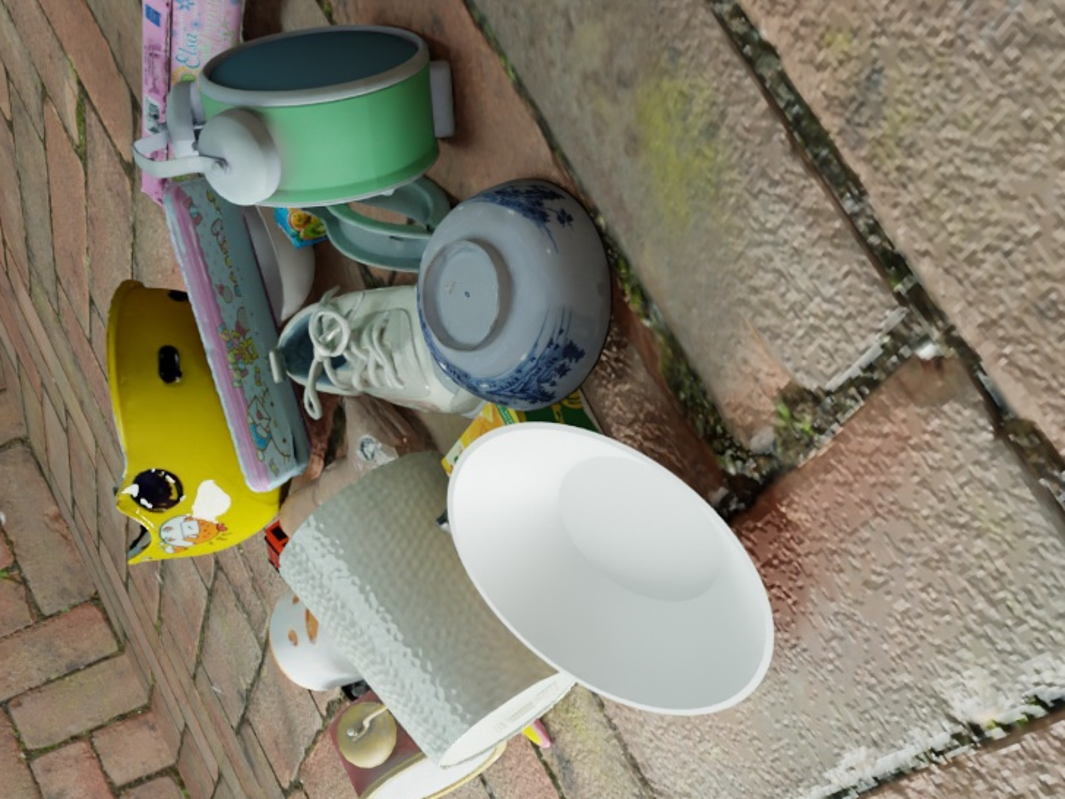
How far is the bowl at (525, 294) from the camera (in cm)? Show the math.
Endpoints: (513, 179), (513, 409)
Actual span ≈ 11.1 cm
Span in the image = 409 − 179 = 230 px
Focal length ≈ 1340 px
Distance = focal length × actual span / span in the image = 1340 × 11.1 / 230 = 64.7 cm
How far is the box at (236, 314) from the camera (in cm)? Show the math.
Endpoints: (192, 177), (285, 483)
Actual span ≈ 22.4 cm
Span in the image = √((285 − 192)² + (483 − 177)²) = 320 px
Distance = focal length × actual span / span in the image = 1340 × 22.4 / 320 = 93.8 cm
